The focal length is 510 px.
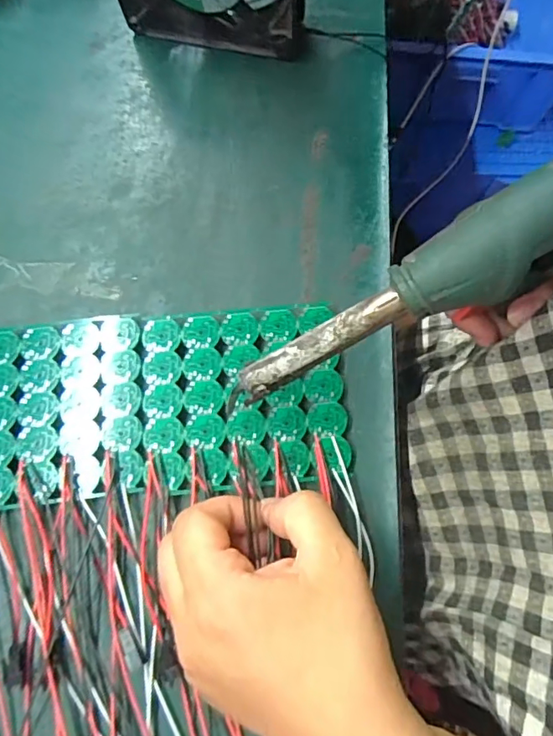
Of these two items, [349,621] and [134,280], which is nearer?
[349,621]

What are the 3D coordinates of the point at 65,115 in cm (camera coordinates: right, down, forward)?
(-13.9, -16.9, 33.2)

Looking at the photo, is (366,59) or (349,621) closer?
(349,621)

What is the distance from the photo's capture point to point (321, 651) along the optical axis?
0.656 feet

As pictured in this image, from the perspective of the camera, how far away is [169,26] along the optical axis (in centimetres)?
33.9

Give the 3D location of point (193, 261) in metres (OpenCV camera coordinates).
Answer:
(-0.050, -0.066, 0.309)

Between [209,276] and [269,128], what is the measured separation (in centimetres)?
11.4

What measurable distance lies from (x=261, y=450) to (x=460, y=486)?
0.113m

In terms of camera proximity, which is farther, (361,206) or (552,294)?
(361,206)

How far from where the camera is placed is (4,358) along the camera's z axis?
0.292 meters

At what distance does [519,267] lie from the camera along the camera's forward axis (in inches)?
7.71

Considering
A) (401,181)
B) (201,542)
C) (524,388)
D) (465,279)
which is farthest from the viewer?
(401,181)

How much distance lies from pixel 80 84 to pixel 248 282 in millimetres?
186

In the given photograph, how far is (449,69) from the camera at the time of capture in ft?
2.448

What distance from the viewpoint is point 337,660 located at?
0.199 meters

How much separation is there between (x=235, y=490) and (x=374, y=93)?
273mm

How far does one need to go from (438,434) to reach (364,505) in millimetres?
60

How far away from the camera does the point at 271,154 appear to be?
324 mm

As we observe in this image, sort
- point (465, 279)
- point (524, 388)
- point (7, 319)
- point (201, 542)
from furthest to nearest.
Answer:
point (7, 319) > point (524, 388) > point (201, 542) > point (465, 279)

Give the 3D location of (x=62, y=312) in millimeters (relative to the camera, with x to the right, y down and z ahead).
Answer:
(-124, -33, 304)

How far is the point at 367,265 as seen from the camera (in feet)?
0.998

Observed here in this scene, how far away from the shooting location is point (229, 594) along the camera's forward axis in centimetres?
20.6

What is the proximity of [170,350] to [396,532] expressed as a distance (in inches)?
6.09
